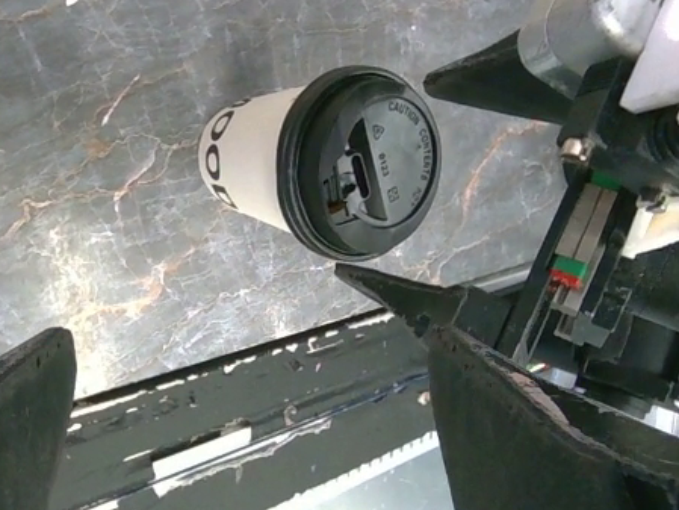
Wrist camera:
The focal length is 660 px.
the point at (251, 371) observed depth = 17 in
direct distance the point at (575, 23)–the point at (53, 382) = 5 in
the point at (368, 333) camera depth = 19 in
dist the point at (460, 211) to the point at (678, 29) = 16 in
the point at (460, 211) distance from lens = 21 in
